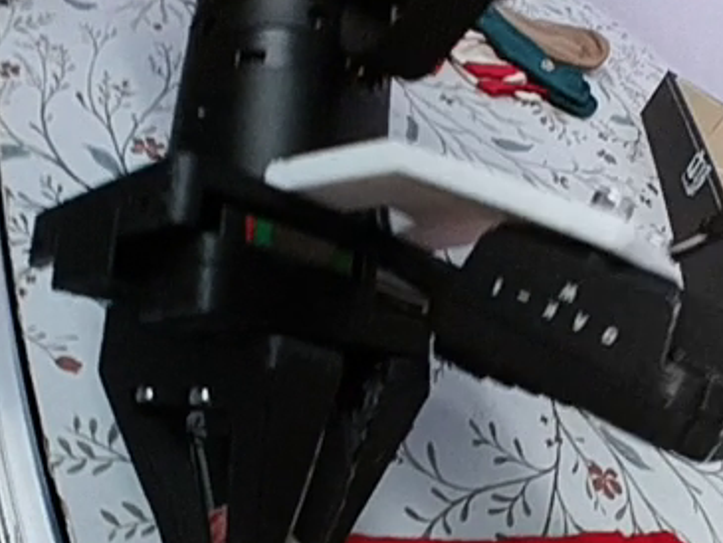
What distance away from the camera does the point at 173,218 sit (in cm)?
11.0

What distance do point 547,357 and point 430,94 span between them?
342 millimetres

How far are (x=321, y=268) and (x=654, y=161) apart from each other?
16.53 inches

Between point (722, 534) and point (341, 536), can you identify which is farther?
point (722, 534)

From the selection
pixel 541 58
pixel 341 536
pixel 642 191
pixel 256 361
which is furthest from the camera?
pixel 541 58

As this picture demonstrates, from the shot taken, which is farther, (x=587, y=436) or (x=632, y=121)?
(x=632, y=121)

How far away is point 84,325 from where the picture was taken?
20.8cm

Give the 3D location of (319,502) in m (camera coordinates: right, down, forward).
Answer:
(-0.009, 0.051, 0.144)

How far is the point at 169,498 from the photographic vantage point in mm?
147

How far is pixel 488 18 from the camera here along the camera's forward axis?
1.662ft

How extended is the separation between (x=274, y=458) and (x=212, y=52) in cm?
9.5

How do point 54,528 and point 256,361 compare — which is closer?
point 256,361

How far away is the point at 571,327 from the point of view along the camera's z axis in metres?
0.095

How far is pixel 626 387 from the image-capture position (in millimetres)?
87

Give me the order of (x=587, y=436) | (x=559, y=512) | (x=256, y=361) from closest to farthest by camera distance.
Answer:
(x=256, y=361) → (x=559, y=512) → (x=587, y=436)

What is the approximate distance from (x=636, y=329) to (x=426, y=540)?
0.124 metres

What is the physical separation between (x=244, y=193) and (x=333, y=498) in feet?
0.231

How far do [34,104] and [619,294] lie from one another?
27.8 cm

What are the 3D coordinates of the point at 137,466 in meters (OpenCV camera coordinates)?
(-0.054, 0.046, 0.151)

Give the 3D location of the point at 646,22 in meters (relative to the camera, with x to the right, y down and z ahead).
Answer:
(0.357, -0.319, 0.765)

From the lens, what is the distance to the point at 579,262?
0.319ft

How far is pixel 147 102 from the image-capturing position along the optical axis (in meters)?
0.308

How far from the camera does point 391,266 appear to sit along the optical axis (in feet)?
0.493
